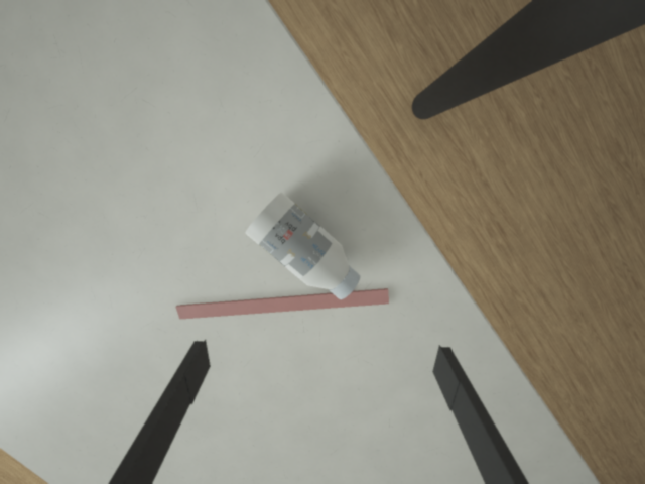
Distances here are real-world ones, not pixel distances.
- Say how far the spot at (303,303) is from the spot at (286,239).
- Around 9.6 cm
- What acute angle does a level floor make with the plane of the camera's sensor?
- Around 18°
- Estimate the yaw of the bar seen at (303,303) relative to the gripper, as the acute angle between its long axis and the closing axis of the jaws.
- Around 9°
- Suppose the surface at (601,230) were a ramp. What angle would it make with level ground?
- Around 0°
